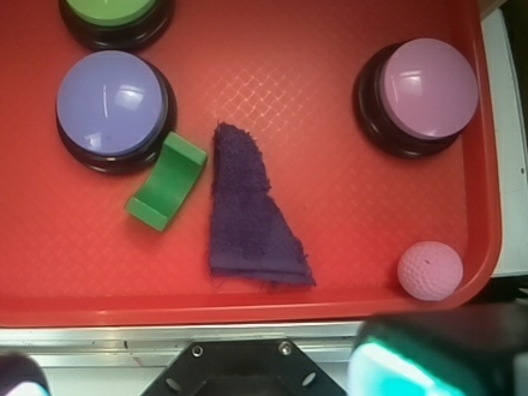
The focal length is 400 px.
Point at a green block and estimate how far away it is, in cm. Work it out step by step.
Location: (166, 183)
Opposite edges: (144, 222), (191, 143)
Span in pixels = sqrt((191 - 144)^2 + (222 - 143)^2) = 92 px
Real span ≈ 6.1 cm
Depth = focal length * real span / span in pixels = 400 * 6.1 / 92 = 26.5 cm
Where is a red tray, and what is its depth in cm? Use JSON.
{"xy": [322, 15], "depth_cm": 29.6}
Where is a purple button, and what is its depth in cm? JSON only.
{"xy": [112, 106], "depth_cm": 25.8}
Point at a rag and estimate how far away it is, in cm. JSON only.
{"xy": [250, 213], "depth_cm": 27.7}
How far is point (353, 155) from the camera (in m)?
0.29
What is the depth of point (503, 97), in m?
0.30
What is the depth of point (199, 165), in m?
0.26
